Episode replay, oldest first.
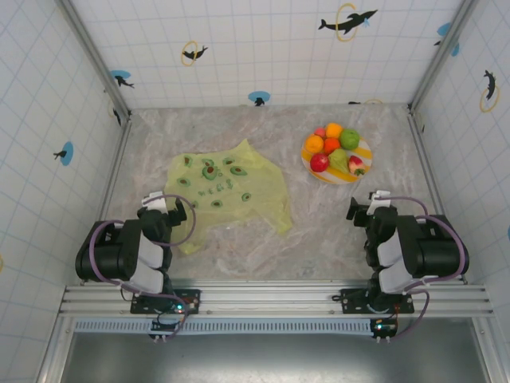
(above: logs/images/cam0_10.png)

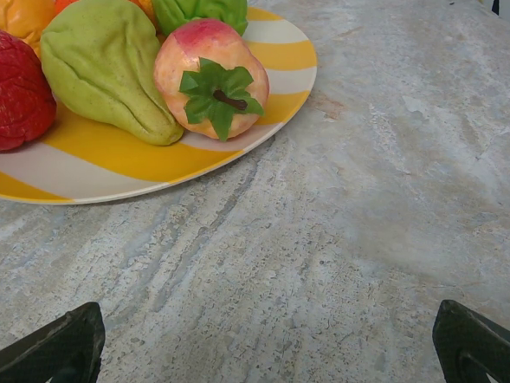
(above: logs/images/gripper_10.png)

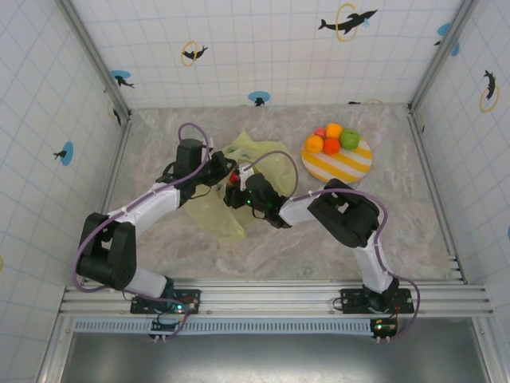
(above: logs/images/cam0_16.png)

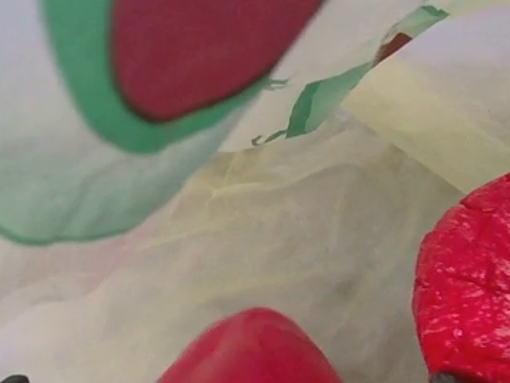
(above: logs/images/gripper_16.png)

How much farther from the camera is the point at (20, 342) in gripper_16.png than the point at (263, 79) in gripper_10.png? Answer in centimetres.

4.4

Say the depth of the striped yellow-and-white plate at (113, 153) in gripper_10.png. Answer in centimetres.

19.2

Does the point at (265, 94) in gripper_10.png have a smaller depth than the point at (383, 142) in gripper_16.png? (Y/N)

Y

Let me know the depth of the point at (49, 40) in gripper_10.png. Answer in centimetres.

17.5

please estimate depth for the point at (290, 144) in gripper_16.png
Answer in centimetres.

22.4

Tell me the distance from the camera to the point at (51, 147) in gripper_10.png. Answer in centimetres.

20.1

